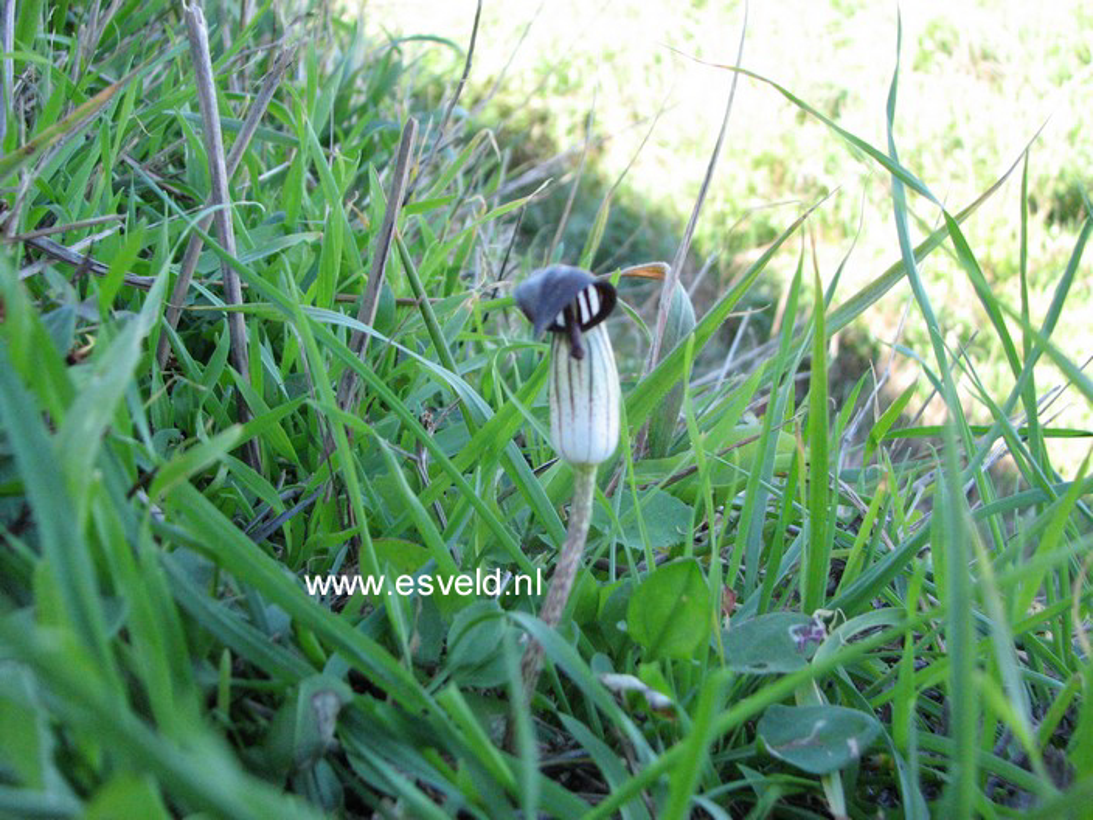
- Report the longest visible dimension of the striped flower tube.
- 3.9 centimetres
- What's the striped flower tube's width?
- 1.2 centimetres
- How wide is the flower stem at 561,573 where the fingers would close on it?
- 0.4 centimetres
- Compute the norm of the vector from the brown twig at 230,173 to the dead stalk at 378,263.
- 5.5 centimetres
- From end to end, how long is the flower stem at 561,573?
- 5.8 centimetres
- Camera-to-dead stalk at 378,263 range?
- 32.9 centimetres
